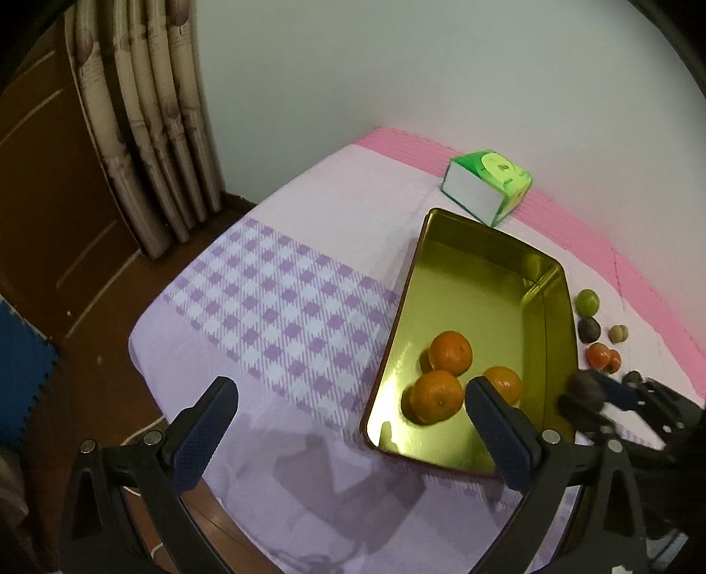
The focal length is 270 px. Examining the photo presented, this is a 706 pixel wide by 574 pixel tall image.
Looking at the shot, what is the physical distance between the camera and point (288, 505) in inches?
6.01

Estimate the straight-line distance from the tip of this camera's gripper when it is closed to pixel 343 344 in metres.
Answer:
0.096

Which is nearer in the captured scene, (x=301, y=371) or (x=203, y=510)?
(x=301, y=371)

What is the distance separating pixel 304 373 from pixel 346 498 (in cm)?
10.4

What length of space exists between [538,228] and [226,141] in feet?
3.142

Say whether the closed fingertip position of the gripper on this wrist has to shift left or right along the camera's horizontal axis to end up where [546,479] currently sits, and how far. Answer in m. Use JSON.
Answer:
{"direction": "right", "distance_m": 0.051}

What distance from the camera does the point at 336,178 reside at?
35.9 cm

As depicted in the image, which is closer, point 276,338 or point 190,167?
point 276,338

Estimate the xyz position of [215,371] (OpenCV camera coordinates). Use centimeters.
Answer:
(-11.4, 5.9, 20.3)

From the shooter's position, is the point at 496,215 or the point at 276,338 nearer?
the point at 276,338

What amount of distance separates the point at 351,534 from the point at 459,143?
0.614 meters

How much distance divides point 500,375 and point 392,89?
0.545 m

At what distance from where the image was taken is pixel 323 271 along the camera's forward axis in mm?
266

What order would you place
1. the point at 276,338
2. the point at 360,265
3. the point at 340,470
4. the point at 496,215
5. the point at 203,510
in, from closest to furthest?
the point at 340,470 → the point at 276,338 → the point at 360,265 → the point at 496,215 → the point at 203,510

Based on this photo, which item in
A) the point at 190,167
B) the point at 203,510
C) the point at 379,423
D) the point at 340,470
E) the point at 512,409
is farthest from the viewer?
the point at 190,167

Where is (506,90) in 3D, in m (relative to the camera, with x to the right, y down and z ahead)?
(0.274, -0.371, 0.313)

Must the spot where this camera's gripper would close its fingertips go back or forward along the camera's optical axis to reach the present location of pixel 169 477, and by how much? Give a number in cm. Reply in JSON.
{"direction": "back", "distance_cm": 8.0}

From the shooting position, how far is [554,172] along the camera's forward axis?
1.216ft

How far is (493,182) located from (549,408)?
10.84 inches

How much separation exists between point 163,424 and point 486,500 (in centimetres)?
83.7

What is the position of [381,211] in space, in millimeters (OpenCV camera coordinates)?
(37, -110, 325)

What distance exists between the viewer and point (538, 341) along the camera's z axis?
242mm

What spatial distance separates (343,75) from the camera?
0.442 metres

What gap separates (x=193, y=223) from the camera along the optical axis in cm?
94.3

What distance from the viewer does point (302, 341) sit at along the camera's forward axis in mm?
226

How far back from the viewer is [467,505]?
0.512ft

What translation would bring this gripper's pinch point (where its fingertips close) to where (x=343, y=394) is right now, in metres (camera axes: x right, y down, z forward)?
(-0.006, 0.039, 0.074)
